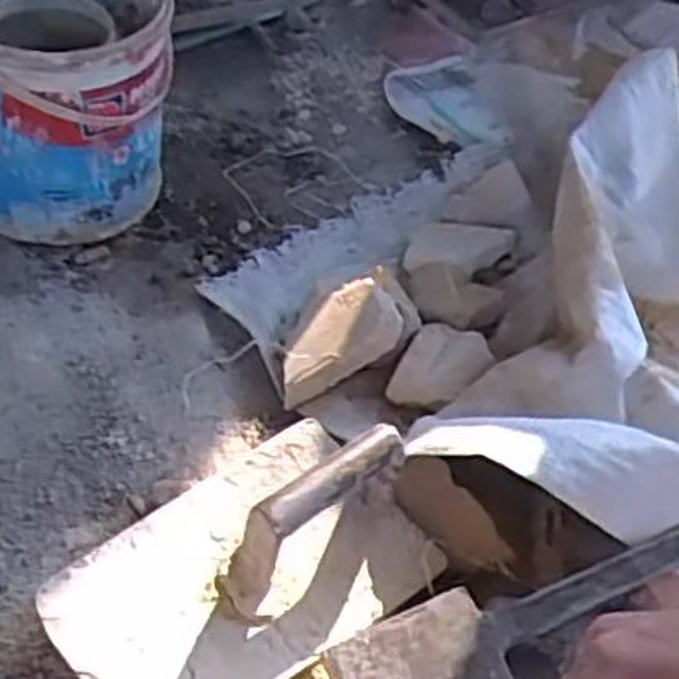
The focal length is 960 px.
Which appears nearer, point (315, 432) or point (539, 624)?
point (539, 624)

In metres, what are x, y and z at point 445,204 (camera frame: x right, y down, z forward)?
(0.096, -0.122, 0.873)

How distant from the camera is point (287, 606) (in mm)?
584

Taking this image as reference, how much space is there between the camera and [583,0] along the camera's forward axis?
3.864ft

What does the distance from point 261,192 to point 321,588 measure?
1.310ft

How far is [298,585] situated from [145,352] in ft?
0.79

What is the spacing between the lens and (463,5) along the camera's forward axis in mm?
1099

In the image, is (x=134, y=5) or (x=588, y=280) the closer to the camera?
(x=588, y=280)

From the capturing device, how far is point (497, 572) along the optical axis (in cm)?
62.5

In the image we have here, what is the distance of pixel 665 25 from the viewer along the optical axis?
3.897 ft

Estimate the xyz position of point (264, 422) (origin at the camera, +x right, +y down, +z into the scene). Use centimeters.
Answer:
(-5.6, 6.2, 72.1)

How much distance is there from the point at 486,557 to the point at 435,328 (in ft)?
0.60

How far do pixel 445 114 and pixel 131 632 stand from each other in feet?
2.06

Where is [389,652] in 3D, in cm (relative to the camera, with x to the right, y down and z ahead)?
(2.9, 17.8, 55.1)

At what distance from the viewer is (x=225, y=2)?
37.02 inches

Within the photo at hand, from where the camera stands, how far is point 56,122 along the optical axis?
2.252ft

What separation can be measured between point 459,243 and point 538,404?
21.0cm

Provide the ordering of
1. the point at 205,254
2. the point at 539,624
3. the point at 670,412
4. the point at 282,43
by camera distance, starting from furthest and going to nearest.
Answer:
1. the point at 282,43
2. the point at 205,254
3. the point at 670,412
4. the point at 539,624

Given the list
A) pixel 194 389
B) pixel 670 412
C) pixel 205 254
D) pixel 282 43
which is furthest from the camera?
pixel 282 43

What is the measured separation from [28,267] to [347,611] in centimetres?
38.6

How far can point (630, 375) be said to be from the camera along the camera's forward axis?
0.66m

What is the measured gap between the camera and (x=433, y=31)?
3.509 feet

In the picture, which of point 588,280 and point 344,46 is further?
point 344,46
